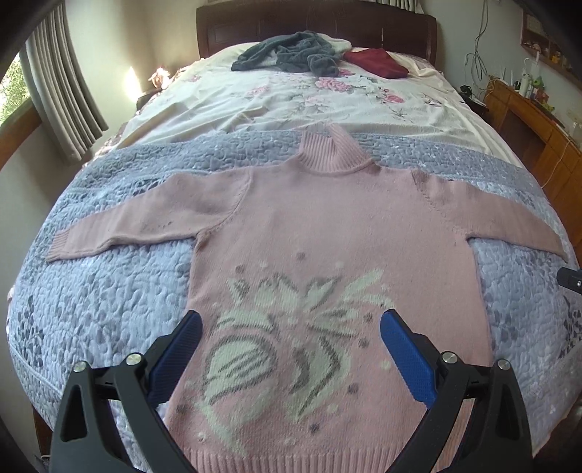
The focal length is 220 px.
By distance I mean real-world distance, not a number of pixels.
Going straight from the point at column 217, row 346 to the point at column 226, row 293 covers 7.1cm.
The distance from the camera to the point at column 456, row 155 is 44.6cm.
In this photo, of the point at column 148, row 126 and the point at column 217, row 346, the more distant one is the point at column 148, row 126.
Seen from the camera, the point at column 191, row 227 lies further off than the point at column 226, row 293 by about 6.5cm.
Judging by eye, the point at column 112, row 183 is 42.9cm from the camera.
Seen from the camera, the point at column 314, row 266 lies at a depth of 30.6cm.
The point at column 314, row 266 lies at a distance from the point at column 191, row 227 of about 20.6cm.
